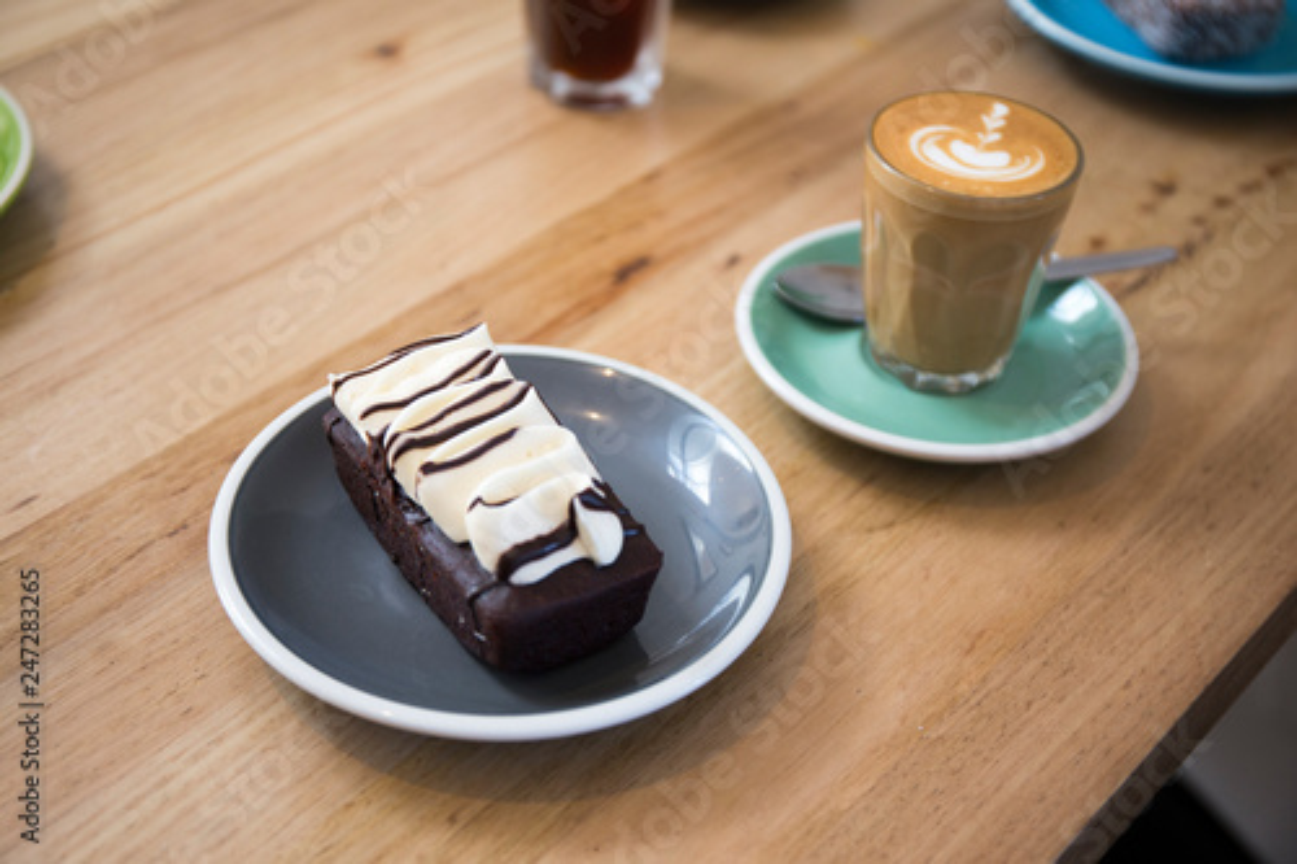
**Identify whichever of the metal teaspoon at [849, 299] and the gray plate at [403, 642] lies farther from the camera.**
metal teaspoon

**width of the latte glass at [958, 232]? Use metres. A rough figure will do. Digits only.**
0.06

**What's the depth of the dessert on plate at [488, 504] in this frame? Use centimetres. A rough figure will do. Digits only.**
50

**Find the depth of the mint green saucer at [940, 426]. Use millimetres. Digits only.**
611

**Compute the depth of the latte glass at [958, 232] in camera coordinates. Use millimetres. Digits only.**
595

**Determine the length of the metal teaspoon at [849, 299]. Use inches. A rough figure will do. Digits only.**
5

